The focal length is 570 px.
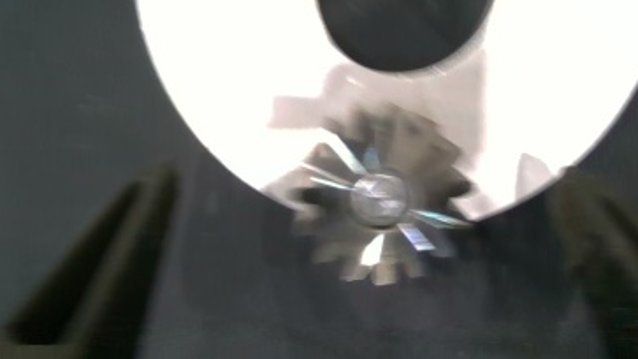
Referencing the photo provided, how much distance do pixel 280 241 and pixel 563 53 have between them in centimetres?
9.6

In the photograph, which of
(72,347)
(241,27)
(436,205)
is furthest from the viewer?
(241,27)

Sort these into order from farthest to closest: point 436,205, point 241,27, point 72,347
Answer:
point 241,27
point 436,205
point 72,347

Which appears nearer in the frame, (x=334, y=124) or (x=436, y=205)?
(x=436, y=205)

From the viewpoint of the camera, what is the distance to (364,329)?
0.18 metres

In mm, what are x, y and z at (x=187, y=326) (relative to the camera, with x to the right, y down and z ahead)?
(-42, 47, 181)

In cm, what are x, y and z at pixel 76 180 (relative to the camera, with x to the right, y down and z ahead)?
(-7.3, 0.0, 17.2)

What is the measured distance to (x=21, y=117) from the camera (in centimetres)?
16.8

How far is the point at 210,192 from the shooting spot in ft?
0.56

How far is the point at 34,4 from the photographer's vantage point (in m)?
0.16

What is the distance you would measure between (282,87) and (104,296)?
0.09m

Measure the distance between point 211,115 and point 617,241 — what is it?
0.11 m

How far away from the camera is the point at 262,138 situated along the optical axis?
6.36 inches

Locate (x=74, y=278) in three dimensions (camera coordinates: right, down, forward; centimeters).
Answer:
(-3.9, 1.6, 9.0)

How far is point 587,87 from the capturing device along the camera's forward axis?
0.16 m

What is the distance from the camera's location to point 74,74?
166 mm

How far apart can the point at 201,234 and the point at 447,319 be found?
3.20 inches

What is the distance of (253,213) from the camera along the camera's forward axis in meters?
0.17

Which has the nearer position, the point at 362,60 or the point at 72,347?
the point at 72,347

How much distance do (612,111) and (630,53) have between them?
16mm

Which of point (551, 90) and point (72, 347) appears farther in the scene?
point (551, 90)

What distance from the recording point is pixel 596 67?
6.10 inches

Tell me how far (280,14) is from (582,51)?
82 millimetres
